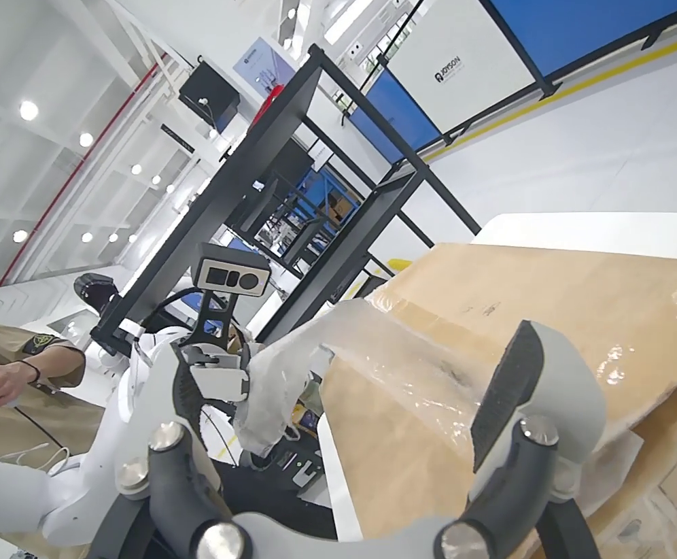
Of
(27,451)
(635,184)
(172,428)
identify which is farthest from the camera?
(635,184)

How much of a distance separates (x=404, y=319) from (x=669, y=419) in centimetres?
21.5

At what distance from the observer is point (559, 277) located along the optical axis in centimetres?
20.5

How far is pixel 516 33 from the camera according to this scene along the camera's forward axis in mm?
2232

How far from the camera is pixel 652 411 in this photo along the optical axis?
120 mm

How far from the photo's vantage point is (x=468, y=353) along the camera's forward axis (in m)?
0.211

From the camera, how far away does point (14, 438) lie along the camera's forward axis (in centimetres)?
63.2

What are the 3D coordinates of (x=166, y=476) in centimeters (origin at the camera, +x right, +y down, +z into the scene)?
(-3.7, 4.3, 6.9)

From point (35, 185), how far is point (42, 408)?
5152 millimetres

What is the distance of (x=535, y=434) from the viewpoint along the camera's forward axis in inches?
2.62

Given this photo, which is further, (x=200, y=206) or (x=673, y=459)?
(x=200, y=206)

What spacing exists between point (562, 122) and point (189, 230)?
228.1 cm

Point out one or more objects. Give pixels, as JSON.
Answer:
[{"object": "loose tape", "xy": [280, 366]}]

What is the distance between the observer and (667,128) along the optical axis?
1.233 meters

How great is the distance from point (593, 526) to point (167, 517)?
150mm

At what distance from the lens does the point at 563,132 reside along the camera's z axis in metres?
1.861

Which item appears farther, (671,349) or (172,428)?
(671,349)

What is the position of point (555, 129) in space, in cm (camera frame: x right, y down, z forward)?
(133.9, -92.6, 197.9)
